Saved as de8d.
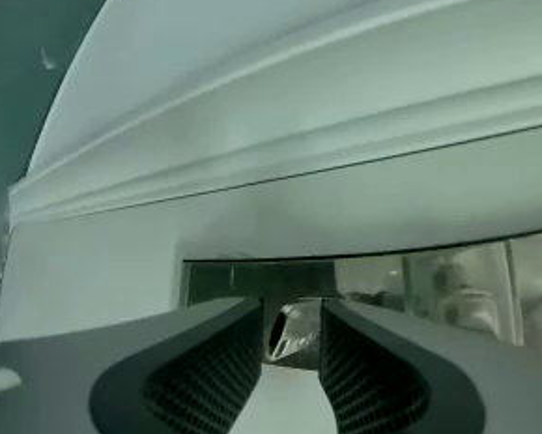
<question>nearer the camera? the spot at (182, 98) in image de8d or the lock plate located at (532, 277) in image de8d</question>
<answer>the lock plate located at (532, 277) in image de8d</answer>
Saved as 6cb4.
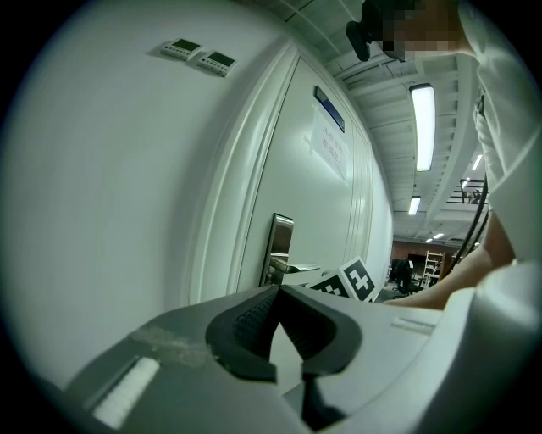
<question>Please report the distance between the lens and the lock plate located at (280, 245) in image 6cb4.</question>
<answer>330 millimeters</answer>
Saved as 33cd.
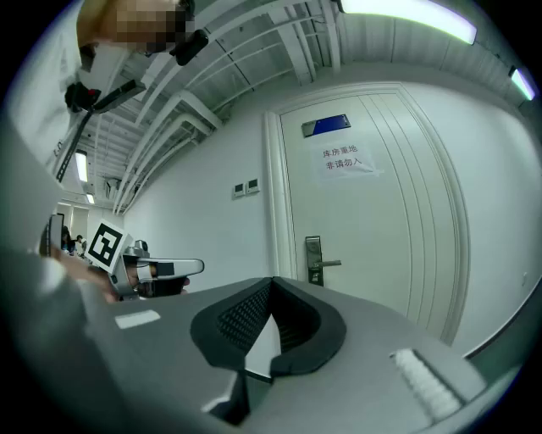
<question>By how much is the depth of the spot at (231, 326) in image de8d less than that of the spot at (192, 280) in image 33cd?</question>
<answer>866 millimeters</answer>
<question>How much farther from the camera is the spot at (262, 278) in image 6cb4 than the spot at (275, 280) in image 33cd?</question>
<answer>208 millimeters</answer>
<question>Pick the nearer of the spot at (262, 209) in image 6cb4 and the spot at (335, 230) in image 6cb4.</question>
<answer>the spot at (262, 209) in image 6cb4</answer>
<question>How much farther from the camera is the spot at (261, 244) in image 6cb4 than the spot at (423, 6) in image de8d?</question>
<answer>171 millimeters</answer>
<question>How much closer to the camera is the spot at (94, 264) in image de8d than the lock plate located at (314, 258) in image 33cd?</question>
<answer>255 millimeters</answer>
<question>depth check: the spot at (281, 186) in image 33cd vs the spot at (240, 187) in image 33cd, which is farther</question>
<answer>the spot at (240, 187) in image 33cd</answer>
